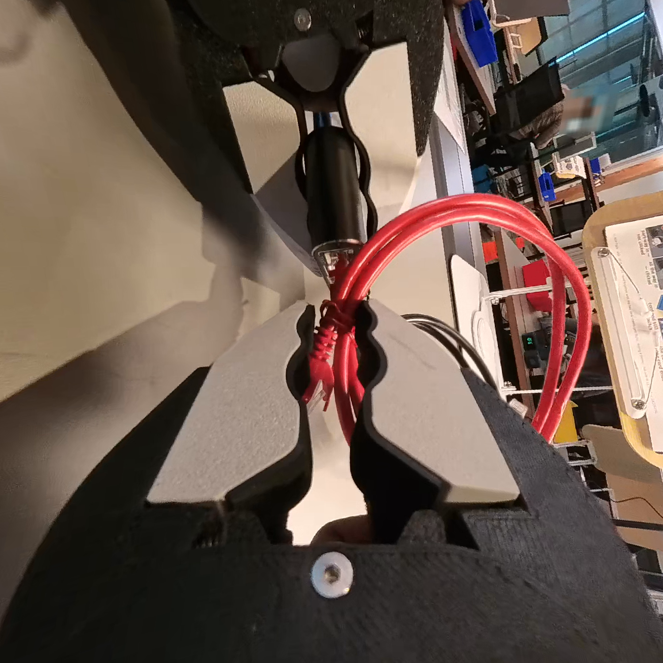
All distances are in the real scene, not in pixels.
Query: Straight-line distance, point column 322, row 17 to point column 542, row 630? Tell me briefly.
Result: Looks like 165 mm.
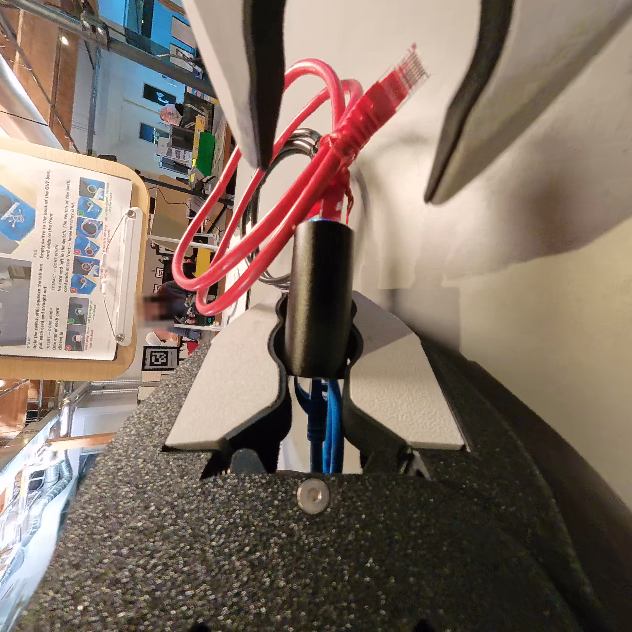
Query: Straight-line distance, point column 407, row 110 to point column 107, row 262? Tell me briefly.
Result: Looks like 456 mm.
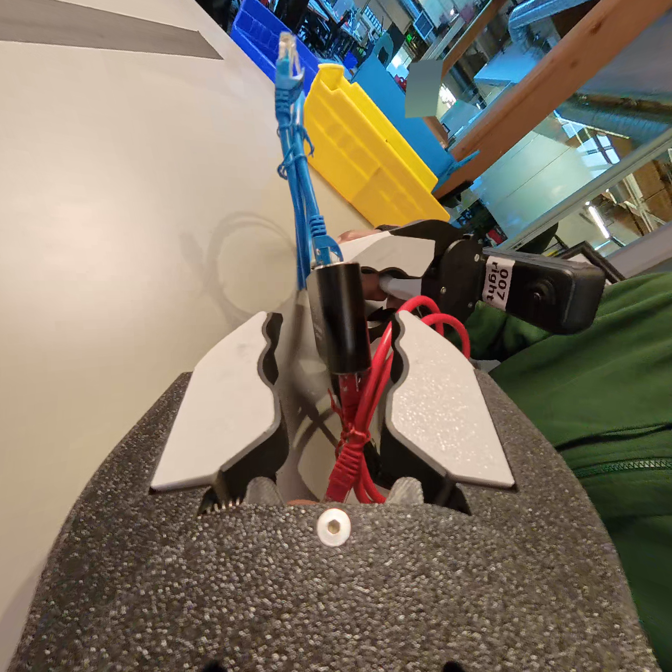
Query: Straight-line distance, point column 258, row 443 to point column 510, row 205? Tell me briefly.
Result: Looks like 4540 mm.
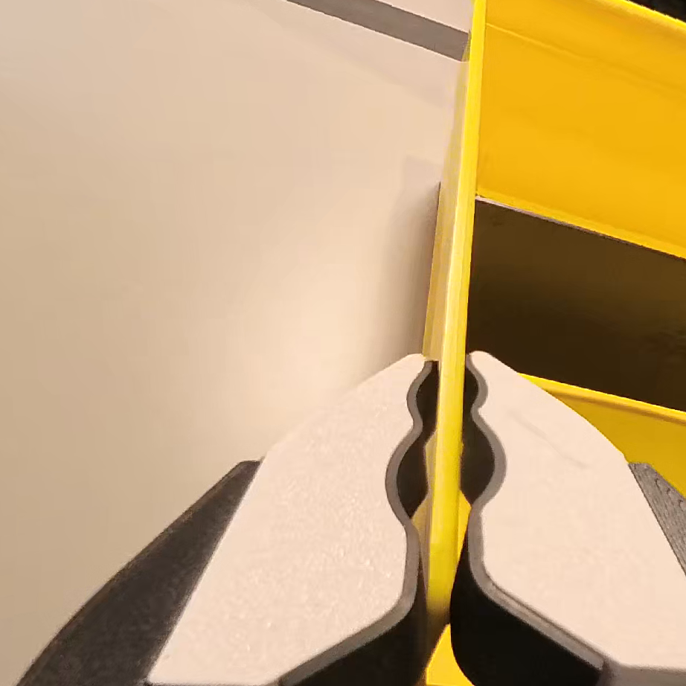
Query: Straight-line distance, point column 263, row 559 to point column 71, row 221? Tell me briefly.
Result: Looks like 222 mm.
